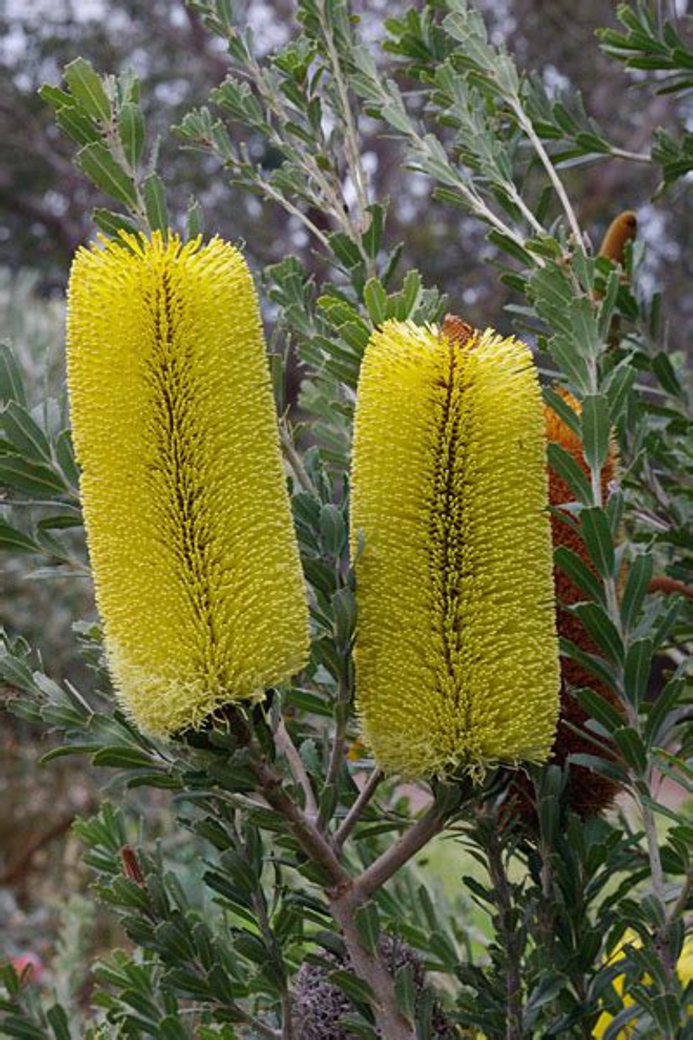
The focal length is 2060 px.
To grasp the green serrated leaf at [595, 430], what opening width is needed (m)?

The green serrated leaf at [595, 430] measures 0.012 m across.

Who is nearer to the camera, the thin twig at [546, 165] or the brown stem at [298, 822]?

Looking at the thin twig at [546, 165] and the brown stem at [298, 822], what sits nearer the lens is the brown stem.

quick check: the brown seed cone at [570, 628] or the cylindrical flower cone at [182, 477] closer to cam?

When the brown seed cone at [570, 628] and the cylindrical flower cone at [182, 477] are compared by distance to the camera, the closer is the cylindrical flower cone.

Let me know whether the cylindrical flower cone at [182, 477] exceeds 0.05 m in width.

Yes.

